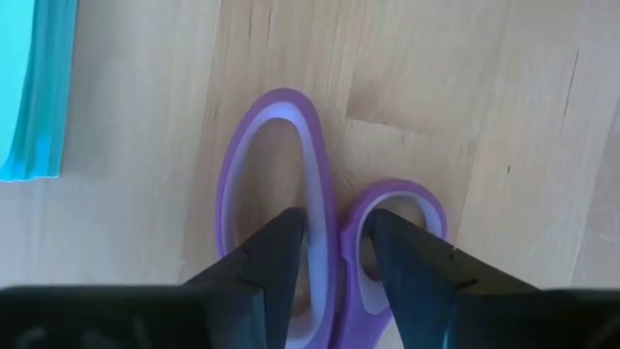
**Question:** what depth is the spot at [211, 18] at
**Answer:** 8.9cm.

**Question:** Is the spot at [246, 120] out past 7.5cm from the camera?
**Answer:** Yes.

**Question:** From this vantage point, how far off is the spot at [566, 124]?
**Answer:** 9.9cm.

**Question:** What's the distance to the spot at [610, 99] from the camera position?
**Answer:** 9.8cm.

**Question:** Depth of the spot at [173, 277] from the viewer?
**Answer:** 9.7cm.

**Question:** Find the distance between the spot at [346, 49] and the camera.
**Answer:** 9.2cm.

